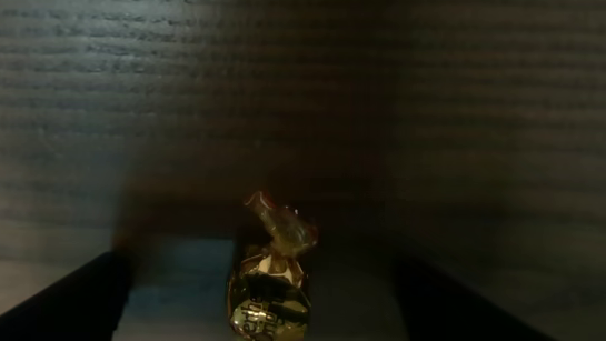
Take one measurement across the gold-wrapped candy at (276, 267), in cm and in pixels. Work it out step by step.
Actual span ≈ 1.6 cm
Edge pixels: (235, 264), (302, 270)
Span in pixels = √((302 − 235)² + (270 − 264)²) = 67 px
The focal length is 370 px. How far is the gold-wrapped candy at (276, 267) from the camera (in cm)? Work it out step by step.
Depth = focal length × actual span ÷ span in pixels = 370 × 1.6 ÷ 67 = 8.8 cm
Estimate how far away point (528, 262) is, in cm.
9.2
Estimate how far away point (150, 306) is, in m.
0.096
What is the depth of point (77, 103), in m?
0.080
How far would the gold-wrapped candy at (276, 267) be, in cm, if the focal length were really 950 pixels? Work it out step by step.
Depth = focal length × actual span ÷ span in pixels = 950 × 1.6 ÷ 67 = 22.7 cm
